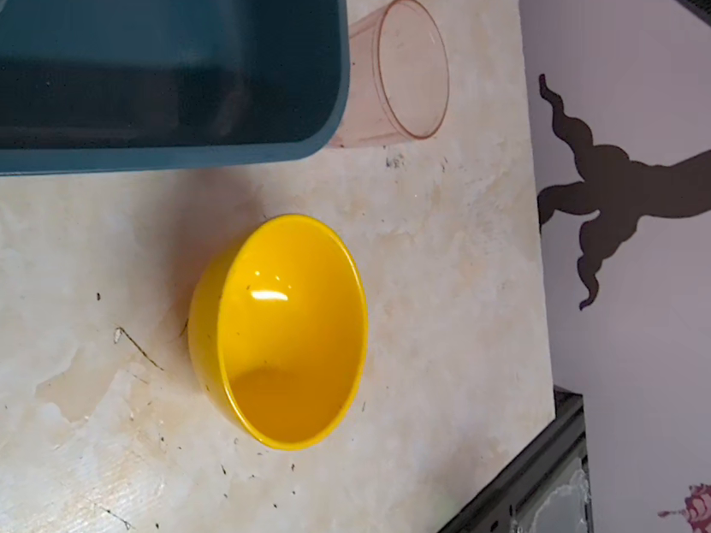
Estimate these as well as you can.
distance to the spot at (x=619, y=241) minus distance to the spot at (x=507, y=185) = 96 mm.
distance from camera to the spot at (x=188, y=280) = 307 mm.
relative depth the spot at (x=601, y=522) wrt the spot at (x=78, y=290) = 551 mm.
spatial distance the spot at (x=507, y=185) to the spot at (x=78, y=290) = 477 mm.
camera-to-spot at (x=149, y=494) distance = 279 mm.
